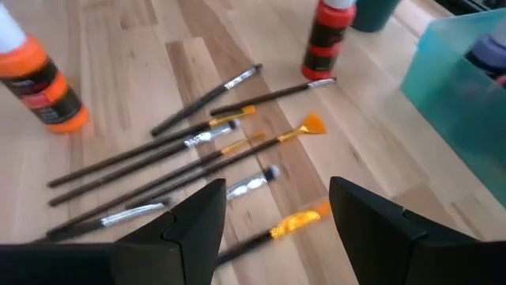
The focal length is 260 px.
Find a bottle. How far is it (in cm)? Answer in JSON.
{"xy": [32, 78], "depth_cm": 17.2}
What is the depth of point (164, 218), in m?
0.069
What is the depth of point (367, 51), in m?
0.310
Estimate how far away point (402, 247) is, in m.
0.061
